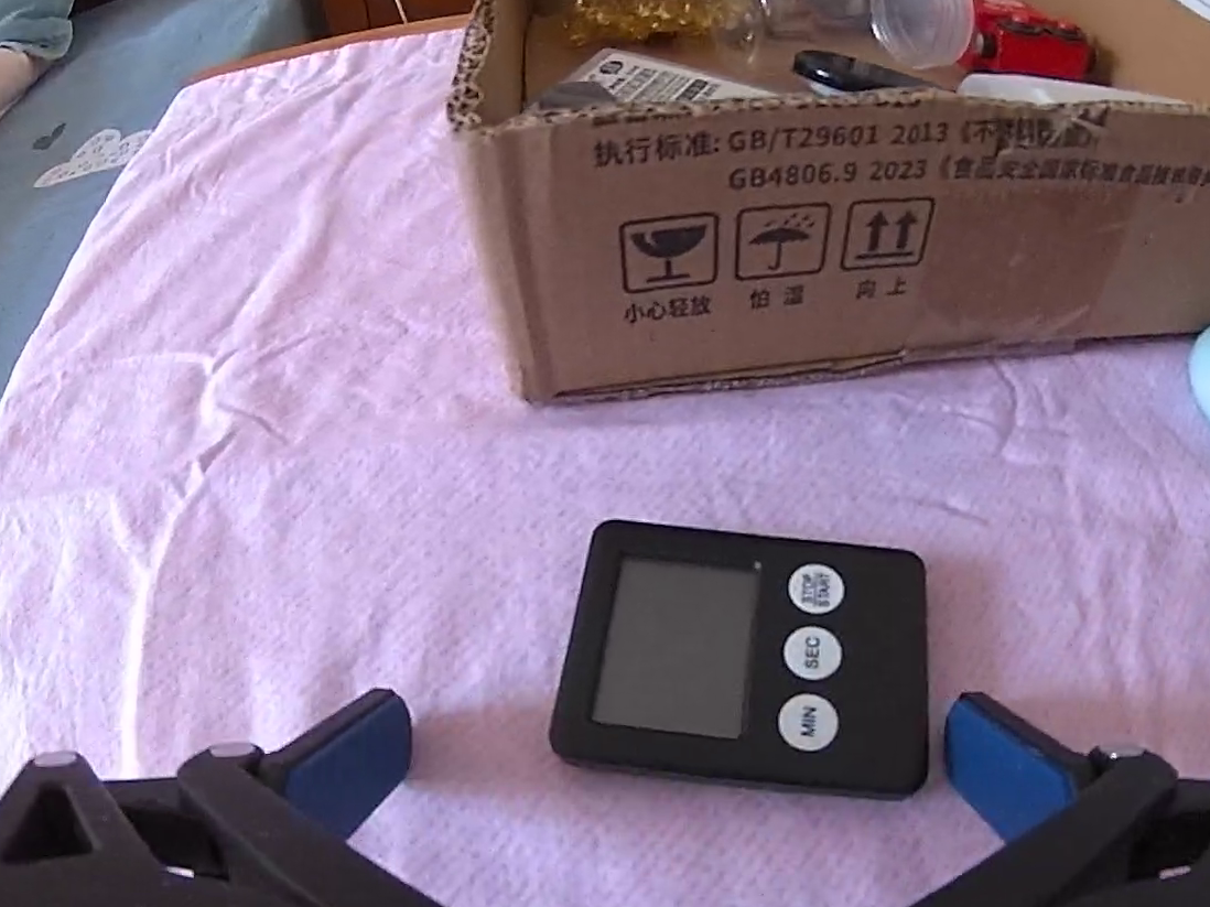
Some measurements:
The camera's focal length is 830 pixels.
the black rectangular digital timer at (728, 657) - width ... 68 millimeters
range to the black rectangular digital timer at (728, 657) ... 151 millimeters
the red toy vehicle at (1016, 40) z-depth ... 266 millimeters
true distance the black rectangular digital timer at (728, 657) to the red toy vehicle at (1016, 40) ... 269 millimeters
